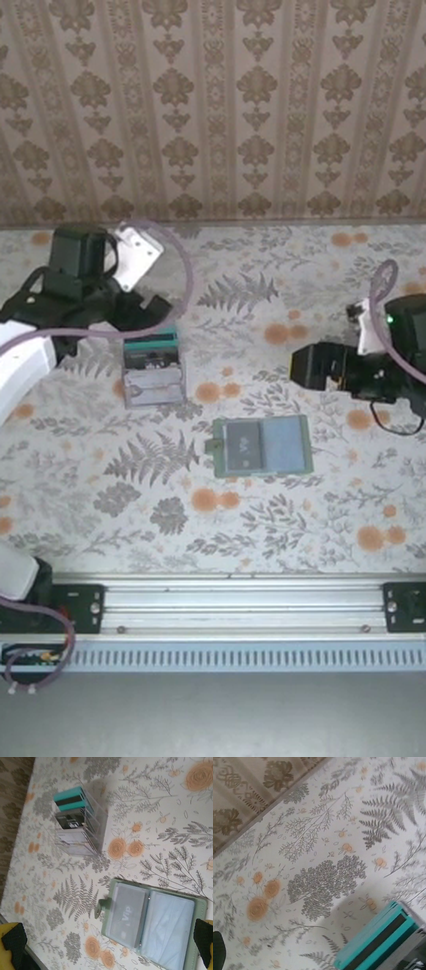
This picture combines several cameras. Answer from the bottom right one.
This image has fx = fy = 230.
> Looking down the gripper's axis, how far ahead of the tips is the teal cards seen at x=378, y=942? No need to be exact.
10cm
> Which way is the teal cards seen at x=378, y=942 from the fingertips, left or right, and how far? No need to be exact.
right by 5cm
